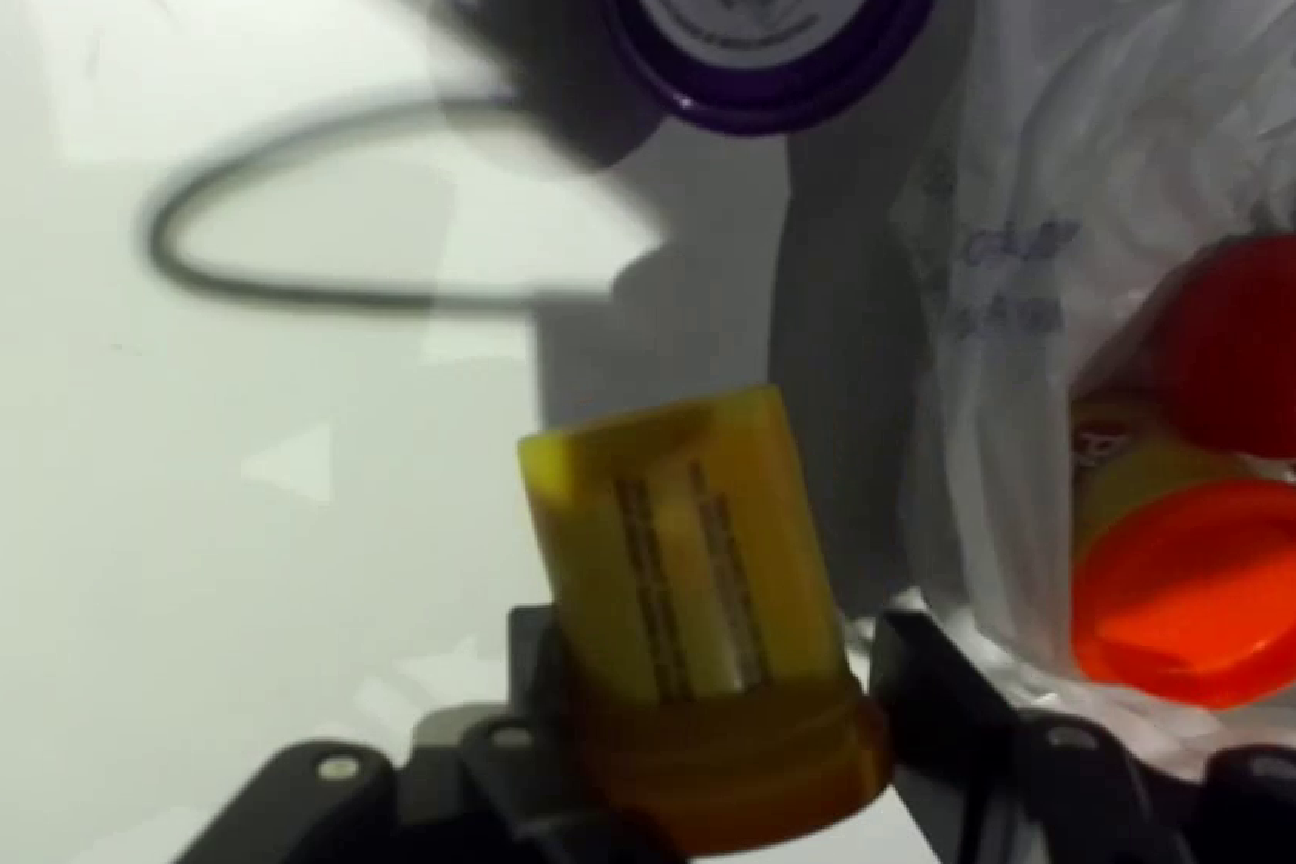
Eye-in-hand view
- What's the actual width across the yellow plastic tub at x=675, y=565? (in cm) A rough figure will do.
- 4 cm
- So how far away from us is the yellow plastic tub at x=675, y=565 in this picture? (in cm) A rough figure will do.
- 15 cm
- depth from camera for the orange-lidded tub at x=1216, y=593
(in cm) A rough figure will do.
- 21 cm
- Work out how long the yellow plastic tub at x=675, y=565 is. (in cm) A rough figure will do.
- 6 cm
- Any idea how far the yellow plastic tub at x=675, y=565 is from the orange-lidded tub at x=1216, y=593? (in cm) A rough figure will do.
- 12 cm
